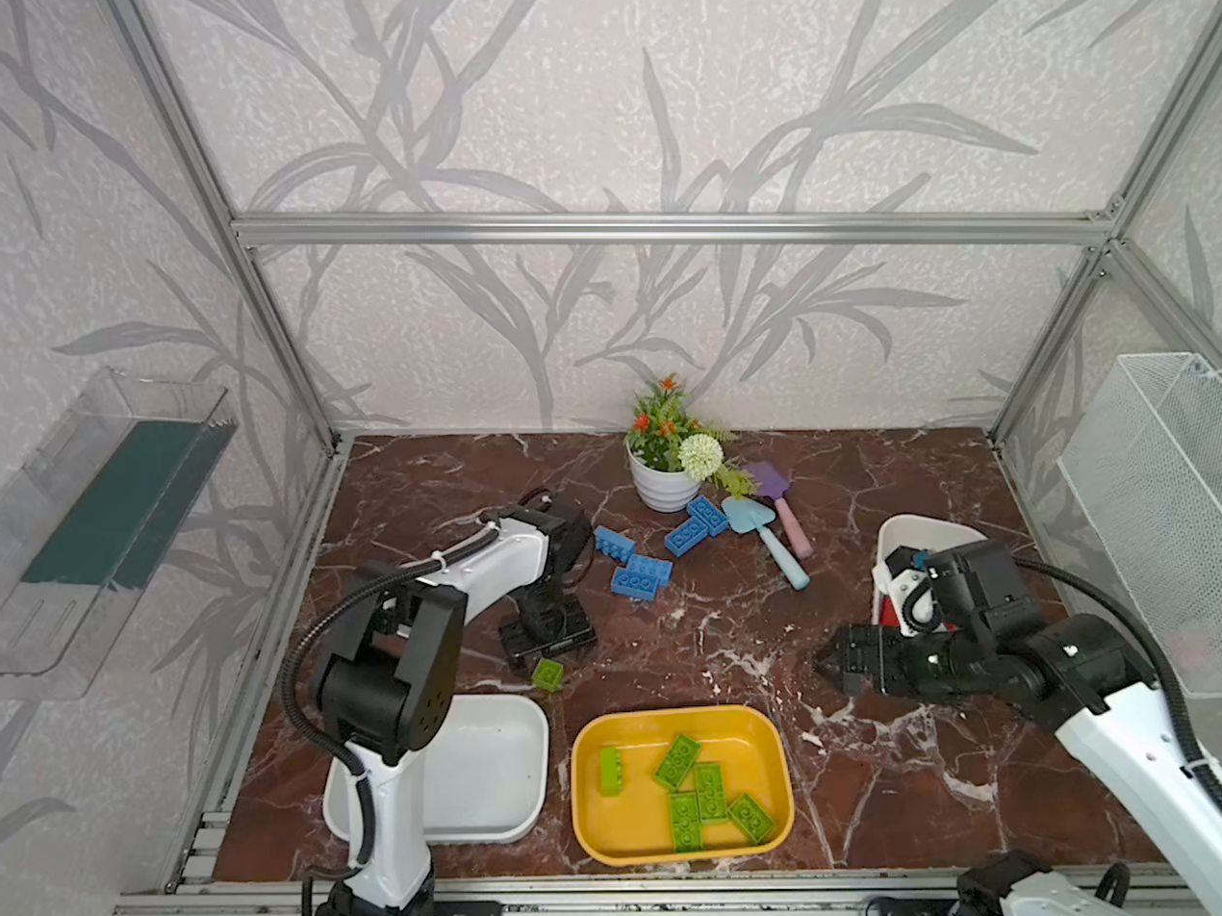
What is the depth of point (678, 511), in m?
1.116
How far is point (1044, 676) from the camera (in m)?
0.504
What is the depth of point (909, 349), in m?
1.152
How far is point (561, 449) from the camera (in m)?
1.219
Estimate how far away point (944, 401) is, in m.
1.236
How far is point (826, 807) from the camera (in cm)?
84.2
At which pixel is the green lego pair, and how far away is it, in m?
(747, 812), 0.815 m
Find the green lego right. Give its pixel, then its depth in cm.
(674, 766), 85.1 cm
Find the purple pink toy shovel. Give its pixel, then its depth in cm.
(770, 481), 116.2 cm
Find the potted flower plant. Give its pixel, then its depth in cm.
(674, 455), 101.3 cm
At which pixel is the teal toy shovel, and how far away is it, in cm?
(744, 516), 109.7 cm
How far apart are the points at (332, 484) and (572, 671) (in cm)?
55.1
